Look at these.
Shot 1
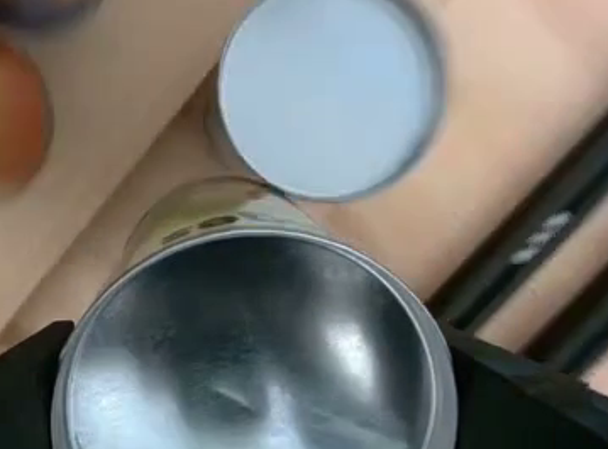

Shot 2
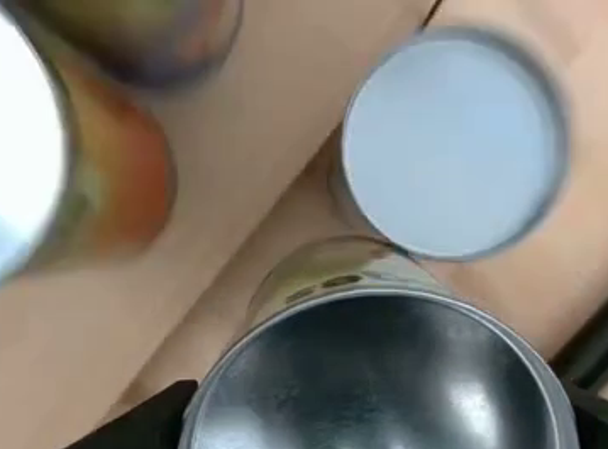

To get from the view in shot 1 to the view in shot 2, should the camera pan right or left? left
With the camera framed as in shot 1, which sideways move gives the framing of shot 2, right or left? left
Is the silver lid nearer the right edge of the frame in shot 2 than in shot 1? yes
